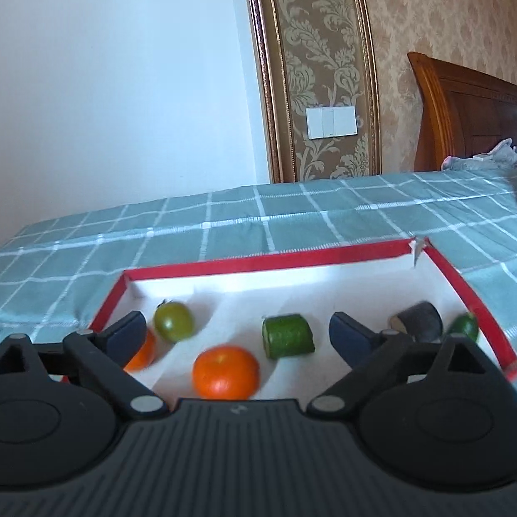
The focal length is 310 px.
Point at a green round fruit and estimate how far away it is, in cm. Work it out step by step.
Location: (173, 318)
Endpoints: (153, 321), (193, 321)
Size in the image = 193 - 153 = 40 px
Actual size ~ 3.3 cm
Depth = focal length * actual size / size in the image = 310 * 3.3 / 40 = 25.6 cm
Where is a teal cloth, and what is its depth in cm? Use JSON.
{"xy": [46, 283], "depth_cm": 37.1}
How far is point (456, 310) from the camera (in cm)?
22.0
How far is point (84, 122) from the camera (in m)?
0.728
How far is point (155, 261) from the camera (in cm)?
39.6
